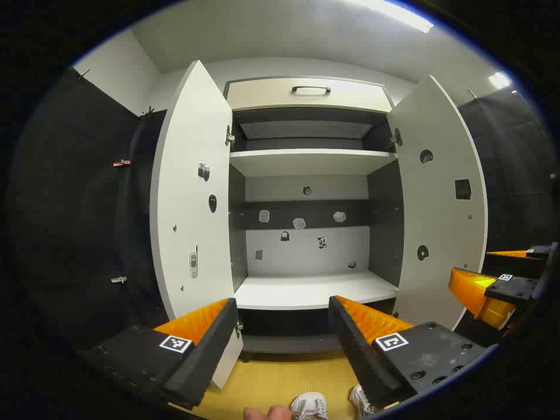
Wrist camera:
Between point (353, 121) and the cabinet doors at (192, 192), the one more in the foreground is the cabinet doors at (192, 192).
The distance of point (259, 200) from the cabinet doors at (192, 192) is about 448 millimetres.
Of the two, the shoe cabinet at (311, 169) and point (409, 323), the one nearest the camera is point (409, 323).
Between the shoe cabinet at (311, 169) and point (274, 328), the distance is 654 millimetres.
